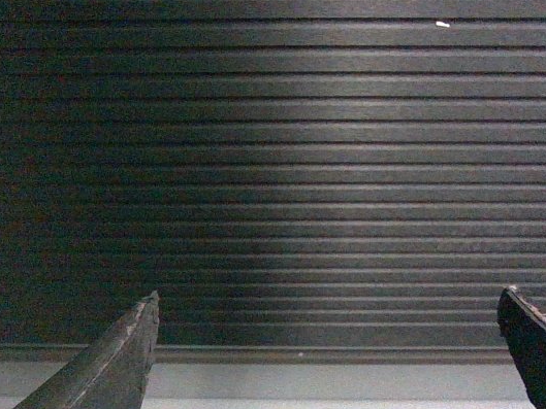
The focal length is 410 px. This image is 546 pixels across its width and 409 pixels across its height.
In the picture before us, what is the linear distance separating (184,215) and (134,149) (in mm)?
88

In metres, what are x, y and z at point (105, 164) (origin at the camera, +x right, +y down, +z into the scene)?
(-0.182, -0.044, 0.459)

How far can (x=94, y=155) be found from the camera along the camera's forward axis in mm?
456

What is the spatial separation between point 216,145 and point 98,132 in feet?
0.40

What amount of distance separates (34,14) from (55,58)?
0.04 metres

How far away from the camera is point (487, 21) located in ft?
1.20

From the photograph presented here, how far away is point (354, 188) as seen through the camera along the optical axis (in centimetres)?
45.3

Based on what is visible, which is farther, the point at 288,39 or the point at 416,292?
the point at 416,292

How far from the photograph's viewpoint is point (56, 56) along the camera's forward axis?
1.292 feet

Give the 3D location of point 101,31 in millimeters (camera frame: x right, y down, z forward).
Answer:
(-155, -158, 384)

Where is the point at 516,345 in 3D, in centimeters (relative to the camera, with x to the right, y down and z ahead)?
(5.3, 3.1, 8.8)

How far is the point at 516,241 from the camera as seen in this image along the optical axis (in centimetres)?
46.0

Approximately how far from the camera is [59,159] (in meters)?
0.46

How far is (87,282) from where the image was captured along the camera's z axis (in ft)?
1.64

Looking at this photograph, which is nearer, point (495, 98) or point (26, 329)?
point (495, 98)

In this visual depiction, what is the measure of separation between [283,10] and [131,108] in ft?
0.57

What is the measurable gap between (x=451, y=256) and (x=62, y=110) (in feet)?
1.47

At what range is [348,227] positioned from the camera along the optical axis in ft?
1.56

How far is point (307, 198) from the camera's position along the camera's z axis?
46.2 cm

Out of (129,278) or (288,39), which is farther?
(129,278)

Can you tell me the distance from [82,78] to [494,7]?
382mm
